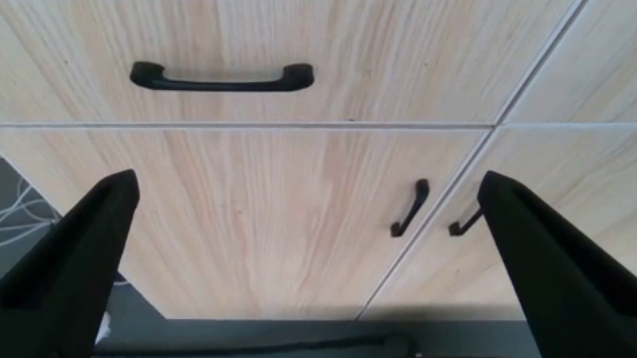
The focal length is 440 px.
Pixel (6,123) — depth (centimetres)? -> 36.0 centimeters
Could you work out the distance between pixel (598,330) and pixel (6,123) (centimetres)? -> 42.2 centimeters
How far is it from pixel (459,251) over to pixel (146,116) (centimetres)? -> 46.9 centimeters
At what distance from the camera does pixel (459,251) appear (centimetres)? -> 64.8 centimeters
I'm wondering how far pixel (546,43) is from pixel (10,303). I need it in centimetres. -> 33.9 centimeters
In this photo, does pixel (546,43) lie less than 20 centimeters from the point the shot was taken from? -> no
